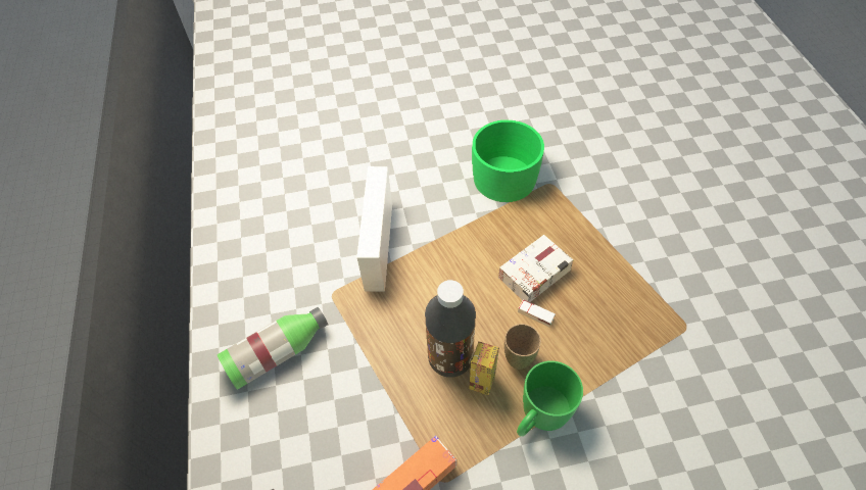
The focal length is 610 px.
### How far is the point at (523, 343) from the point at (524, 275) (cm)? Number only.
10.3

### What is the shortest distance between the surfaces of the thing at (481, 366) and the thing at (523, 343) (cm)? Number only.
1.8

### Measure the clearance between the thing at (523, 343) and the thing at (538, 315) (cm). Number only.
4.5

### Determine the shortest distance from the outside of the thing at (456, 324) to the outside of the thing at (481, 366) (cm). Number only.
0.9

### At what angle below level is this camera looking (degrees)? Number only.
55

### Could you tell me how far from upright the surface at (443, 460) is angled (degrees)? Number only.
89

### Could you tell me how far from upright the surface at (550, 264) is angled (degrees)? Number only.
90

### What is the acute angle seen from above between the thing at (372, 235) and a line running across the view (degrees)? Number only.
88

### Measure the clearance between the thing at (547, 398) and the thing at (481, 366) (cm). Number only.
4.2

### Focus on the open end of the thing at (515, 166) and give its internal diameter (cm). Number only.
10.5

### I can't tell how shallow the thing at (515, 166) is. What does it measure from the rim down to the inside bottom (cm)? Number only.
7.8

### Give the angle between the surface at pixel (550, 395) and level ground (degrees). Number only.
0

